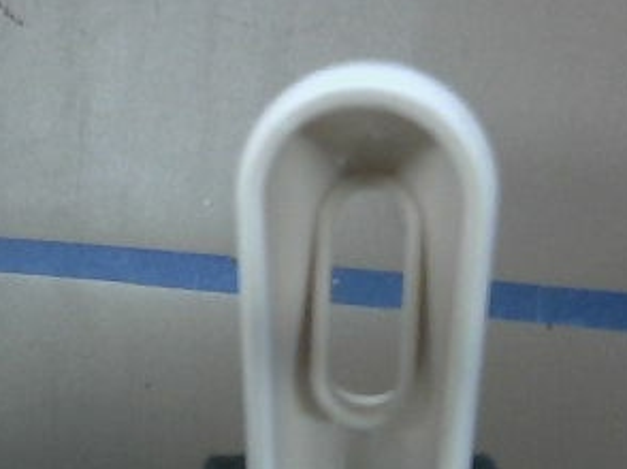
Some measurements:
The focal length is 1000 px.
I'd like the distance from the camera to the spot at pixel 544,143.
255 millimeters

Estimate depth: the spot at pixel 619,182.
252 millimeters

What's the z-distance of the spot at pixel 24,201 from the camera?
280 millimeters

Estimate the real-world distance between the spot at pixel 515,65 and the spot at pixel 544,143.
21 millimeters

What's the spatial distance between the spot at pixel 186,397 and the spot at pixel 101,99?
86 millimeters

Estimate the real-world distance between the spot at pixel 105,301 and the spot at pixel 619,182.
140 millimeters

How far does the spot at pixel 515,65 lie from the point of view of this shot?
255 millimeters

